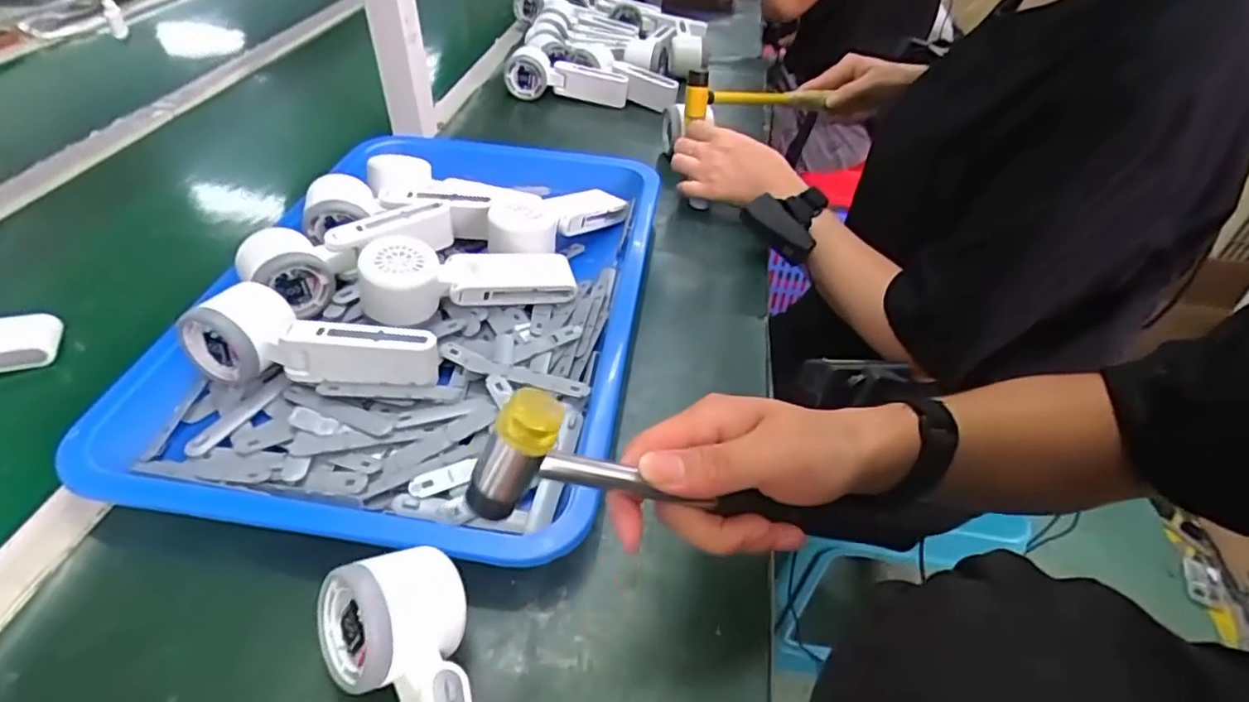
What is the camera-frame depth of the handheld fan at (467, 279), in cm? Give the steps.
Opposite edges: (359, 281), (576, 281)
True size across the view ≈ 17.3 cm
Size in the image = 576 − 359 = 217 px
Focal length ≈ 640 px
Depth = focal length × true size ÷ size in the image = 640 × 17.3 ÷ 217 = 51.0 cm
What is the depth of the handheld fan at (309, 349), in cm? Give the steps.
Opposite edges: (179, 333), (434, 334)
True size across the view ≈ 17.6 cm
Size in the image = √((434 − 179)² + (334 − 333)²) = 255 px
Depth = focal length × true size ÷ size in the image = 640 × 17.6 ÷ 255 = 44.2 cm
